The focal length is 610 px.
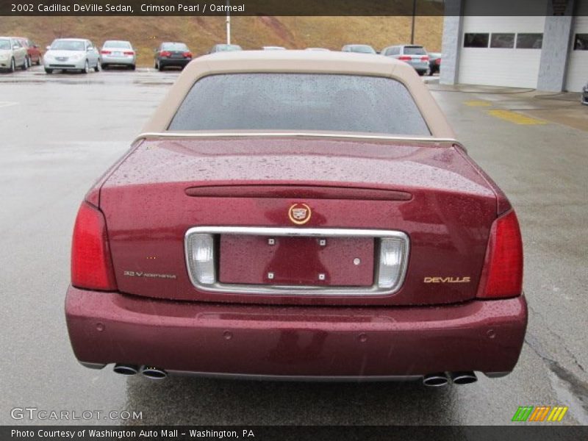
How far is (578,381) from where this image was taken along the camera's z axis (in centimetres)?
314

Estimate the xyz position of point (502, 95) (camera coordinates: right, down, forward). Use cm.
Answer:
(724, -433, 2112)

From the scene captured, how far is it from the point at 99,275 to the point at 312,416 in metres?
1.16

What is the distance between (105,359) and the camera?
7.89 ft

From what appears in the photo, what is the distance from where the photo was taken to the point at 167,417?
2.80m

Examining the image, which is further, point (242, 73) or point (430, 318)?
point (242, 73)

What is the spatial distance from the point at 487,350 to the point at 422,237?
522 millimetres

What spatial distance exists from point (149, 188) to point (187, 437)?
1.13 meters

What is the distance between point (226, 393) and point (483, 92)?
21.1 metres

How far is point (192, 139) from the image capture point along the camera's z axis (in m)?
2.98

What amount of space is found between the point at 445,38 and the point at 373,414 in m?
25.2

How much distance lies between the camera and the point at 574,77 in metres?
21.8

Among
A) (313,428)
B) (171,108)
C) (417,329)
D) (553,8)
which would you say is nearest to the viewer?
(417,329)

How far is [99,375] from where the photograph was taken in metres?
3.15

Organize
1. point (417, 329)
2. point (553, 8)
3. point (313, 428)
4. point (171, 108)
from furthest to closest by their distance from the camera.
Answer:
1. point (553, 8)
2. point (171, 108)
3. point (313, 428)
4. point (417, 329)

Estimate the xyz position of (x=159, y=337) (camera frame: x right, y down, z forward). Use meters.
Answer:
(-0.51, 0.45, 2.31)

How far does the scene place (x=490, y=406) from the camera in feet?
9.64

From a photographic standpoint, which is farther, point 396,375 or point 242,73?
point 242,73

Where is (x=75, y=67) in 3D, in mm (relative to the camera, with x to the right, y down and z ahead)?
(-10319, -7197, 28688)

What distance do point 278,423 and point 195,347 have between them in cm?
70

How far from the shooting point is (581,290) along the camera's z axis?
14.2ft

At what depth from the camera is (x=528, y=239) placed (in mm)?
5504

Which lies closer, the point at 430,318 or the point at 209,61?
the point at 430,318
